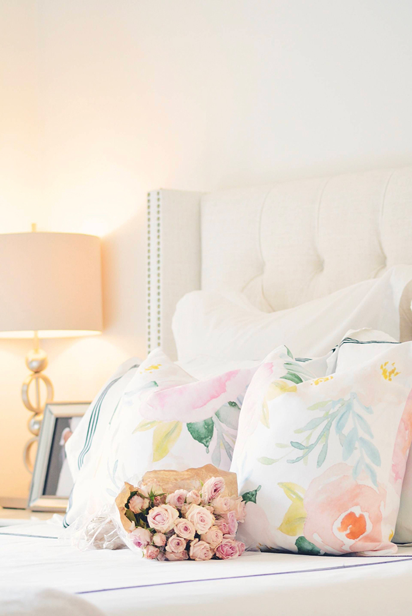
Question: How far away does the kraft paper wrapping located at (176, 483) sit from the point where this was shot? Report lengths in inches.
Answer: approx. 71.6 inches

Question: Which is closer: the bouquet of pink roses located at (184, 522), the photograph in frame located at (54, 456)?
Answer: the bouquet of pink roses

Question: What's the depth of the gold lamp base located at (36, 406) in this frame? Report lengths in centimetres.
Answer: approx. 307.0 centimetres

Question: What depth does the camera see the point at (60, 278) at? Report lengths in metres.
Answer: approx. 2.907 metres

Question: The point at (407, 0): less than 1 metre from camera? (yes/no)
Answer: no

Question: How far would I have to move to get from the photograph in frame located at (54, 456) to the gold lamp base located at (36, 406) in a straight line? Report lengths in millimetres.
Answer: approx. 257 millimetres

